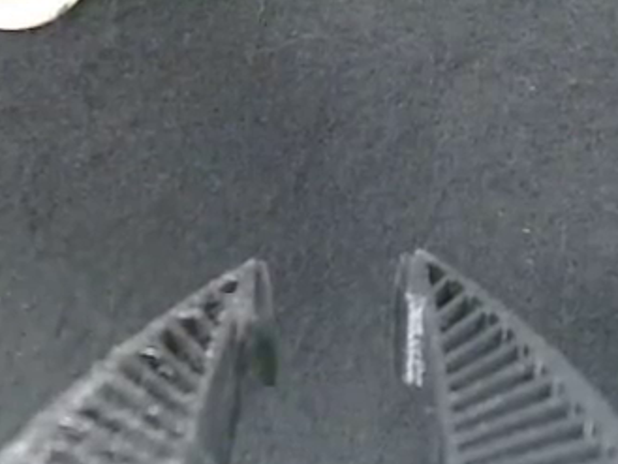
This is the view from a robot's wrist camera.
point (331, 36) camera distance = 8.3 inches
closer to viewer point (457, 301) vs point (339, 70) = Point (457, 301)
point (316, 119) camera distance = 8.1 inches
distance camera to point (504, 376) = 4.1 inches
point (504, 376) to point (339, 70) dist = 4.7 inches
